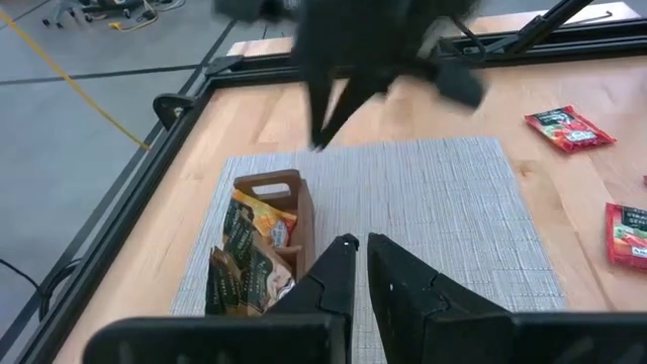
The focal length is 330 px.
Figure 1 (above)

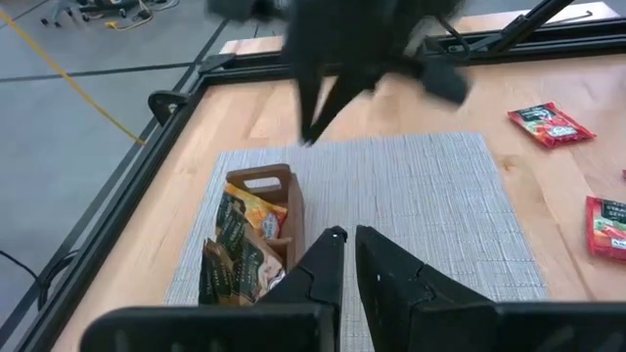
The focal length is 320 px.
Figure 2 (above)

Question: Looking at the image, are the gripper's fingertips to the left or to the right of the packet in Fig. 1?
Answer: left

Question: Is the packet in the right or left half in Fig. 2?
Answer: right

